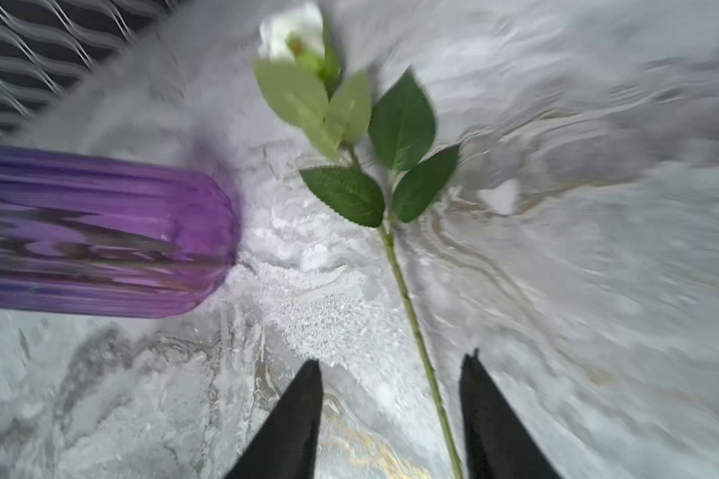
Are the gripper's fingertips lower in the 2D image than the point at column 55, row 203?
yes
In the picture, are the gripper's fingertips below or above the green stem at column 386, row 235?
below
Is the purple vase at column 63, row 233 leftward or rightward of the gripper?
left
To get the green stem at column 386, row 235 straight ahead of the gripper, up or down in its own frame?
down
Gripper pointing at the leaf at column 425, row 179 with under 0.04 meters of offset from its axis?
yes
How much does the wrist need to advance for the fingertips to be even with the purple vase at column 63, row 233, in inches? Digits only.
3.4
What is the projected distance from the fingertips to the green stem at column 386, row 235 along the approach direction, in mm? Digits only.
113
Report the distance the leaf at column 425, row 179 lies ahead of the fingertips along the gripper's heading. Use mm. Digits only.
122
